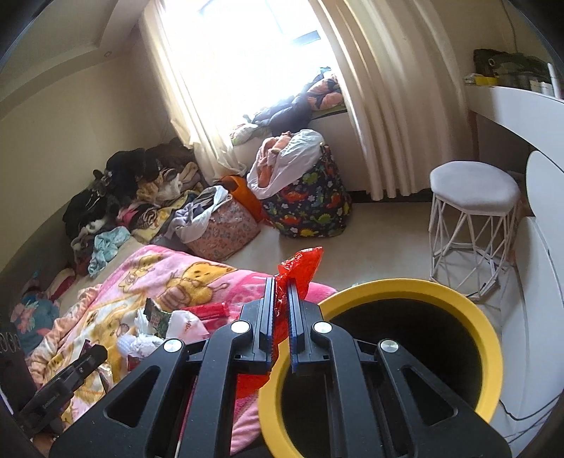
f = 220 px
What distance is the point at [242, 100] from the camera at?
174.9 centimeters
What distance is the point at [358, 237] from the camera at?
118.0 centimeters
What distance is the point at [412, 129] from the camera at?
89.9 centimeters
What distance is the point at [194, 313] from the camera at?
33.9 centimeters
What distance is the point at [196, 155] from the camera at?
177.4 centimeters
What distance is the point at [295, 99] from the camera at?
122.0 centimeters
